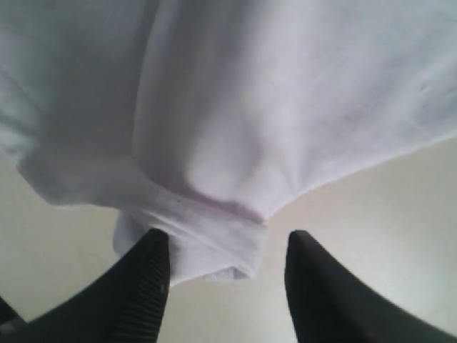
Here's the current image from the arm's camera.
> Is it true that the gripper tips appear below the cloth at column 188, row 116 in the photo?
Yes.
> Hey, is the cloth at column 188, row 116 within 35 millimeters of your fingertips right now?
No.
